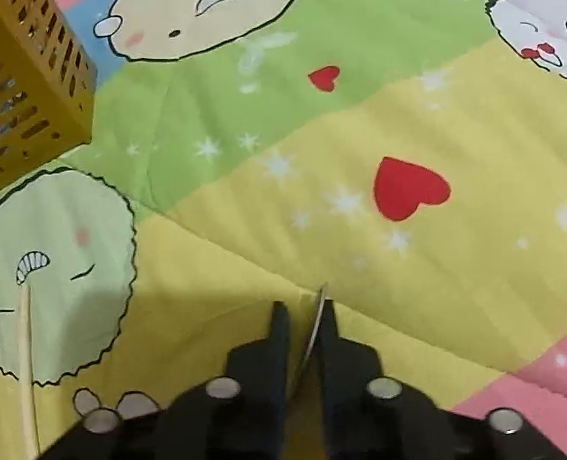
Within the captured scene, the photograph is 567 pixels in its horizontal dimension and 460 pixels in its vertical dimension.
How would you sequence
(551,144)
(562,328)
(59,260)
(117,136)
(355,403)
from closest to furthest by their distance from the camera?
(355,403)
(562,328)
(551,144)
(59,260)
(117,136)

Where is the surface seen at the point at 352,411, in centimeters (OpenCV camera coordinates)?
(1.4, 3.9, 7.8)

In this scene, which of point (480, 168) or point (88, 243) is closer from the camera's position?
point (480, 168)

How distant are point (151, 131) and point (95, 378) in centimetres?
11.4

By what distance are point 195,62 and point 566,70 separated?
185 mm

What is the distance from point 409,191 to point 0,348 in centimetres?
19.0

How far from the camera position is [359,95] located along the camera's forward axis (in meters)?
0.156

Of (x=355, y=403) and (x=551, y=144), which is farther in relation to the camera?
(x=551, y=144)

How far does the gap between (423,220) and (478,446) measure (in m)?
0.080

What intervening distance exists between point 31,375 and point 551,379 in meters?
0.196

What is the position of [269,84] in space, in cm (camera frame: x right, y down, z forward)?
(-0.7, -6.5, 17.0)

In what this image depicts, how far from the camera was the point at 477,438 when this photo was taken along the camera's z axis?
66 mm

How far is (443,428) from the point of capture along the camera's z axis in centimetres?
6.6

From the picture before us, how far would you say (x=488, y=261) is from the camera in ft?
0.388

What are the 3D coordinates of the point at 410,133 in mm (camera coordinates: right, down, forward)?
(48, -36, 143)

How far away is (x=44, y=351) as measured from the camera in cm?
14.1

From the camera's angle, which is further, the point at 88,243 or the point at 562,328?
the point at 88,243

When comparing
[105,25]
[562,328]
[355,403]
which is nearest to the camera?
[355,403]

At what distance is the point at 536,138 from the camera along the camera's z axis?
130 millimetres

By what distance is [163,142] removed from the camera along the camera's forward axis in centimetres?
17.4

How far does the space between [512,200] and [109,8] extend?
0.957ft

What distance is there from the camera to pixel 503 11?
6.31 inches

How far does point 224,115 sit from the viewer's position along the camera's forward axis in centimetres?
16.9
